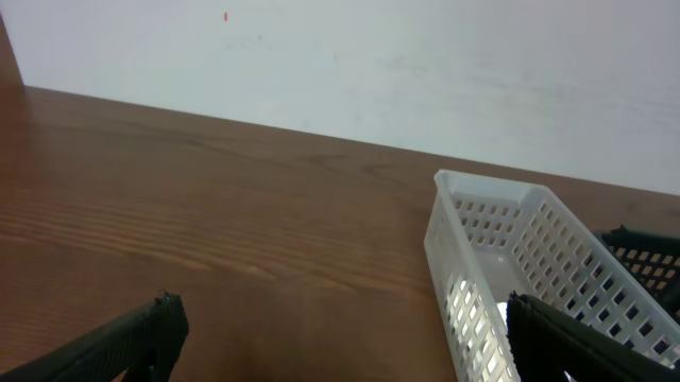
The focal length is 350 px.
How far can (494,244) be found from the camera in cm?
40.3

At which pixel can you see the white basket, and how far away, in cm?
(466, 264), 25.5 cm

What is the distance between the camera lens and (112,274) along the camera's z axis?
0.964 ft

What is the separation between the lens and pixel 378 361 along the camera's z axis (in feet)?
0.882

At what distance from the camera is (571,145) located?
1.947 feet

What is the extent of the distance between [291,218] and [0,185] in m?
0.310

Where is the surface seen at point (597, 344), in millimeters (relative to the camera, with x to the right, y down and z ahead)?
(48, 29, 64)

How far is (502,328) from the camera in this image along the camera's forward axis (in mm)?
203

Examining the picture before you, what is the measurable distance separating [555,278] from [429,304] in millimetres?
131

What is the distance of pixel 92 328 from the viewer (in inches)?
9.91

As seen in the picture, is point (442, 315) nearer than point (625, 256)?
Yes

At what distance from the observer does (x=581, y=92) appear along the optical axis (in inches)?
21.42

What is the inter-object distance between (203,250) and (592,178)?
66.7cm

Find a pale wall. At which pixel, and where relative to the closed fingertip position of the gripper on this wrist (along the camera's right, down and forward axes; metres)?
(371,64), offset (0.047, -0.233, 0.447)

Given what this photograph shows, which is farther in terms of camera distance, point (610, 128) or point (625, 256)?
point (610, 128)

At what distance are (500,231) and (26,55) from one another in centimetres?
77.9

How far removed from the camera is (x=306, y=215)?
0.410m

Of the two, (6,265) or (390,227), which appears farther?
(390,227)

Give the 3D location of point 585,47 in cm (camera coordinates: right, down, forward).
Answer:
(36.3, -21.4, 50.8)
